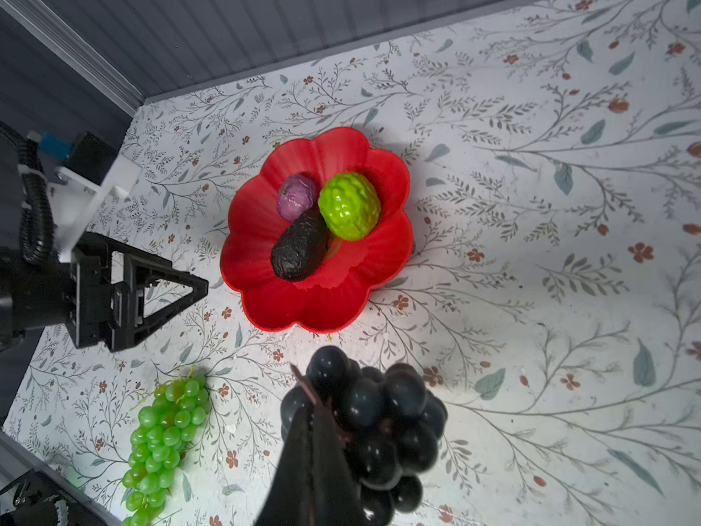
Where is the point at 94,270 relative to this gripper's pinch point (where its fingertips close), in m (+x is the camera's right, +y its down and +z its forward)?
(-0.170, -0.043, 0.095)

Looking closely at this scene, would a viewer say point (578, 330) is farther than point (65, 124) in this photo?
No

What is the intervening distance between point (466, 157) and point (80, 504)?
67.9cm

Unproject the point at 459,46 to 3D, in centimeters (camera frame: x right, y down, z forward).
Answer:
(14.7, -28.0, 42.3)

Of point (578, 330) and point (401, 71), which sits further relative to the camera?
point (401, 71)

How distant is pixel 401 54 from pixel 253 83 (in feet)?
0.933

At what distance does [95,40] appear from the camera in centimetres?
57.3

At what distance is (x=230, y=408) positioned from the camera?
360 mm

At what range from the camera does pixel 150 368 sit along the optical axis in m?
0.417

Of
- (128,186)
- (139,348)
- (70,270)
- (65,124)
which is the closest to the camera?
(70,270)

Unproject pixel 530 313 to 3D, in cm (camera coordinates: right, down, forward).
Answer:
(16.6, 4.4, 30.2)

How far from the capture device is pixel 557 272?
1.005ft

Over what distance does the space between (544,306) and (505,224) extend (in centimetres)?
8.4

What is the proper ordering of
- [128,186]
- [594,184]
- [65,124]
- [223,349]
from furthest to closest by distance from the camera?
1. [65,124]
2. [223,349]
3. [594,184]
4. [128,186]

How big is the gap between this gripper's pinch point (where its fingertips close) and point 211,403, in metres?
0.347

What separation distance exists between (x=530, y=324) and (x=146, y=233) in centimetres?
60.4

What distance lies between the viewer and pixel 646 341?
27.3 centimetres

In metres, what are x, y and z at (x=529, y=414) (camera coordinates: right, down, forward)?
(0.151, 0.122, 0.279)

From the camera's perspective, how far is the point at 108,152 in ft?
0.680

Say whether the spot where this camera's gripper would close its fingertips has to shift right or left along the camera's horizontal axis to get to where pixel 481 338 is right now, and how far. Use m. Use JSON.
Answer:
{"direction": "right", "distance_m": 0.138}

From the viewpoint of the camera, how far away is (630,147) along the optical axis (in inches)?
12.67

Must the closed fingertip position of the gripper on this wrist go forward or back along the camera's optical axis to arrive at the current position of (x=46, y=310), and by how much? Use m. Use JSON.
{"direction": "forward", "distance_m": 0.093}

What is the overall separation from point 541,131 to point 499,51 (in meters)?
0.129

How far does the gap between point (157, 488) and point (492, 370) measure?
388mm

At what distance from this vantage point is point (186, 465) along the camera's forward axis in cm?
35.4

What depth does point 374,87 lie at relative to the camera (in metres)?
0.449

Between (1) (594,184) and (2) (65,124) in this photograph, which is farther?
(2) (65,124)
